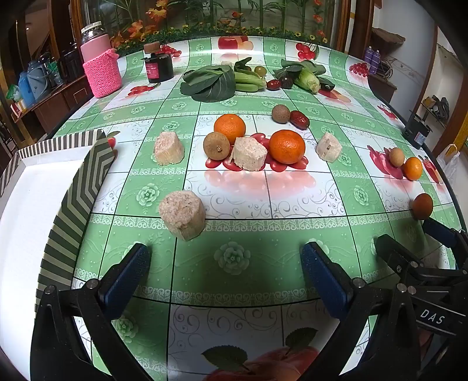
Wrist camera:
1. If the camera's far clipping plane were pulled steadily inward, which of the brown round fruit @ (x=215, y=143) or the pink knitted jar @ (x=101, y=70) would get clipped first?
the pink knitted jar
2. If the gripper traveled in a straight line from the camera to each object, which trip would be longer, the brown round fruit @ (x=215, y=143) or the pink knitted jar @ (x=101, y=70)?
the pink knitted jar
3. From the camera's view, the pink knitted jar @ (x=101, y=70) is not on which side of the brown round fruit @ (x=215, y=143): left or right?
right
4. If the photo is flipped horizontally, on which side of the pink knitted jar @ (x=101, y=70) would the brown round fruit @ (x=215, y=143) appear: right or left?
left
